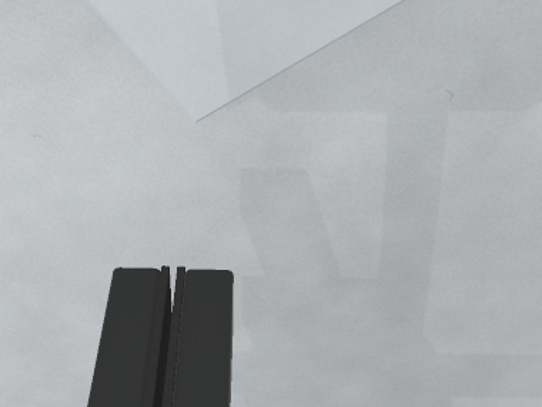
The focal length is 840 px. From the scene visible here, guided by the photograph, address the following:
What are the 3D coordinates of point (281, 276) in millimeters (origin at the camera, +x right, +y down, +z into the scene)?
(3, 23, 262)

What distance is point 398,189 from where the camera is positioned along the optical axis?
24.0 cm

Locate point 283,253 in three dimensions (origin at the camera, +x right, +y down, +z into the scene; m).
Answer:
(0.004, 0.015, 0.255)

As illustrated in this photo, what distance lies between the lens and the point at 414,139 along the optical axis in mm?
229

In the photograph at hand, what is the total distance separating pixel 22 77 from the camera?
0.21 meters

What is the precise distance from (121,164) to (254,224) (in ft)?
0.14

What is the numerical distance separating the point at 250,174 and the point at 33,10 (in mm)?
74

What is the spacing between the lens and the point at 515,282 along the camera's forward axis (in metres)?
0.27

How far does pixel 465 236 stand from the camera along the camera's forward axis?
25.3 centimetres

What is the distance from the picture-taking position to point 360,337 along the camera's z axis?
28.2 cm

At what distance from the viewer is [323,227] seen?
24.9 cm

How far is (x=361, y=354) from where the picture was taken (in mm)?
288

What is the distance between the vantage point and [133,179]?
23.4 centimetres

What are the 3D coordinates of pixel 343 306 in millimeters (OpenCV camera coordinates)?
(23, 33, 272)
